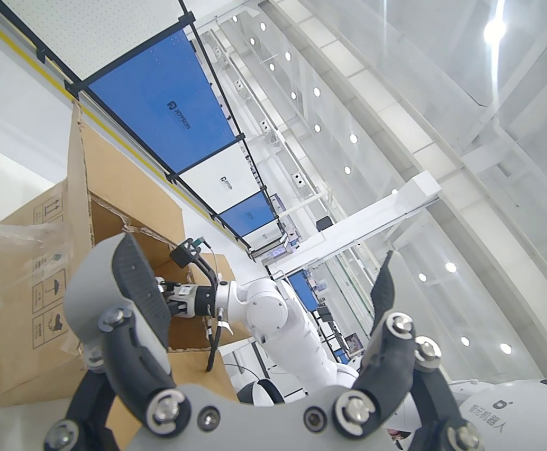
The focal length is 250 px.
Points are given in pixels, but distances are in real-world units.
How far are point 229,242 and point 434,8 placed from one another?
5071 mm

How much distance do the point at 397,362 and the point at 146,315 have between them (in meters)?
0.082

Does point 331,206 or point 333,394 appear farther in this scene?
point 331,206

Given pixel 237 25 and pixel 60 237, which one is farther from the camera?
pixel 237 25

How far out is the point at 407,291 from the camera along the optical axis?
3.81 inches

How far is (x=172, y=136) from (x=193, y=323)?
2.799m

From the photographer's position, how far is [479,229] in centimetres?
428.2

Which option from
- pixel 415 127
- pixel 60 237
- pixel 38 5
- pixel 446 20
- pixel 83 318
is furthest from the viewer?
pixel 415 127

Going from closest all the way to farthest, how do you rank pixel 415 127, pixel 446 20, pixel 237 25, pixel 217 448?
pixel 217 448 → pixel 446 20 → pixel 415 127 → pixel 237 25

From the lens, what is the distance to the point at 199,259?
1.424 ft

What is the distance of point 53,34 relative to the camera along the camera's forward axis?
1.669m

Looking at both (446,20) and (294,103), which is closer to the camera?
(446,20)

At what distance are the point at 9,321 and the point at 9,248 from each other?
9.3 centimetres

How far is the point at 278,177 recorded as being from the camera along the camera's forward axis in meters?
7.089

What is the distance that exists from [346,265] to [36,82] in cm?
667.2

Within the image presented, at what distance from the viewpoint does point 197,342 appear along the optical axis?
0.484 metres

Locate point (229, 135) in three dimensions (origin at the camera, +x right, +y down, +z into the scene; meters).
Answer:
(-0.545, -1.116, 3.153)

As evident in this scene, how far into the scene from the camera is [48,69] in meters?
1.798

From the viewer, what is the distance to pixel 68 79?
77.35 inches

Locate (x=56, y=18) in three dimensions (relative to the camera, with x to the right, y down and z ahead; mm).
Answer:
(-1498, -1436, 1612)

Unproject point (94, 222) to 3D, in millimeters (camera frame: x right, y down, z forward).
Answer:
(-293, -5, 393)

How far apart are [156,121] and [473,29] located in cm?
448.7

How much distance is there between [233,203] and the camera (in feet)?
14.646
